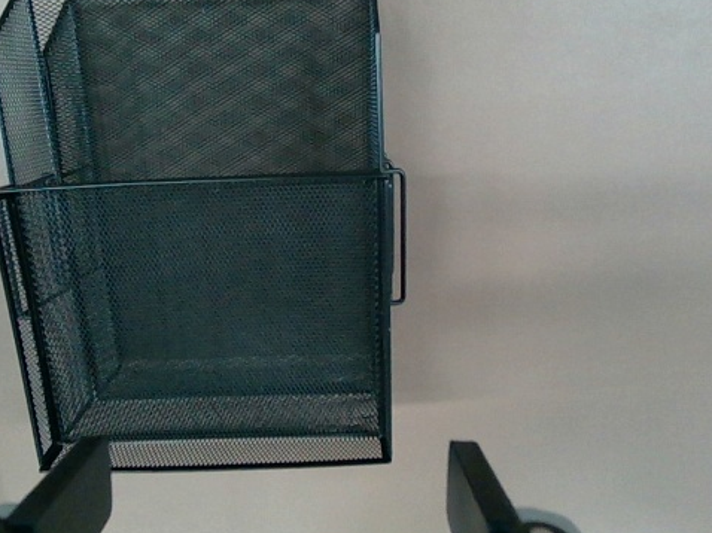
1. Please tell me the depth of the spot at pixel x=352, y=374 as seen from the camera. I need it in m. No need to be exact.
0.53 m, roughly.
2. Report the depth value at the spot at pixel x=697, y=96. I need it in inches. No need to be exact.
About 19 in from the camera.
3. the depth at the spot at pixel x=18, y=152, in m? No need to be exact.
Maybe 0.36 m.
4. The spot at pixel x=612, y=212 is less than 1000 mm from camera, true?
Yes.
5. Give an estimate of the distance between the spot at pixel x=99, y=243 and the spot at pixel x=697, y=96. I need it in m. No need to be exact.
Around 0.52 m.
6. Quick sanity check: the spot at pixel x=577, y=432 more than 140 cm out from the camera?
No.
